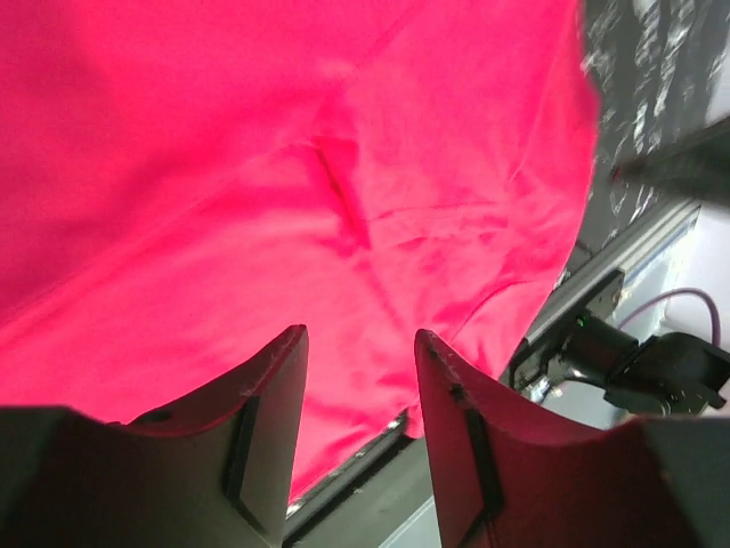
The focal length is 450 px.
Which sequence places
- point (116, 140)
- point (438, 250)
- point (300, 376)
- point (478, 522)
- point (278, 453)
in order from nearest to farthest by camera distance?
point (478, 522) < point (278, 453) < point (300, 376) < point (116, 140) < point (438, 250)

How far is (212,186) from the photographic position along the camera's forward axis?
0.631 feet

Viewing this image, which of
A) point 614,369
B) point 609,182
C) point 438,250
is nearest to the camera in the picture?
point 438,250

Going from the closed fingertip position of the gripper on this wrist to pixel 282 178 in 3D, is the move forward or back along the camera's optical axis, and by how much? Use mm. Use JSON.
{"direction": "forward", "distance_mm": 61}

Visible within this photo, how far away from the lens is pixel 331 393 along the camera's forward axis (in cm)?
30.5

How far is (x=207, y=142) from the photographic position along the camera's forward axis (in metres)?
0.182

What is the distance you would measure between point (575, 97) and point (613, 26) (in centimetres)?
5.9

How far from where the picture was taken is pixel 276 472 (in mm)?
103

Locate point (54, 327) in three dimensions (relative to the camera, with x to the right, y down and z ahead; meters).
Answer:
(-0.127, 0.020, 0.179)

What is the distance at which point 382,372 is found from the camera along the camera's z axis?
32.8 centimetres

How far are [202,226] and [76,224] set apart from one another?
0.157ft

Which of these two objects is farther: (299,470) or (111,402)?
(299,470)

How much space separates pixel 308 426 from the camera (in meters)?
0.305

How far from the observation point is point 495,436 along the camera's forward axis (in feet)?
0.210

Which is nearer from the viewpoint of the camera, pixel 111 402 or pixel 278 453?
pixel 278 453

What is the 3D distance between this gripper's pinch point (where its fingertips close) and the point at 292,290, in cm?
10.6

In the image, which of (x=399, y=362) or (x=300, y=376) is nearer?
(x=300, y=376)

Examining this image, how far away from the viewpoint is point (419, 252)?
0.979 feet

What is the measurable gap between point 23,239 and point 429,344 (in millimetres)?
149

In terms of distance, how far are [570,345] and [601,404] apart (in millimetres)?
262

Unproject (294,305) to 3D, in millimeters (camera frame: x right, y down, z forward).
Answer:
(-41, 15, 253)

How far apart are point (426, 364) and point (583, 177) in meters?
0.287

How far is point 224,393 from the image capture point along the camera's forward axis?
0.085 m

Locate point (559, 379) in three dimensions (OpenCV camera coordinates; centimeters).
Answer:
(23.3, 12.2, 53.4)

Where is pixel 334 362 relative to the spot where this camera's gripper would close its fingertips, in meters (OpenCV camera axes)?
(-0.019, 0.036, 0.144)

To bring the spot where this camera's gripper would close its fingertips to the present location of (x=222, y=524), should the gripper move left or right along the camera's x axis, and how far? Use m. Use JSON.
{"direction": "left", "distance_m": 0.021}

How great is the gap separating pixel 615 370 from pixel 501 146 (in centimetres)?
29.5
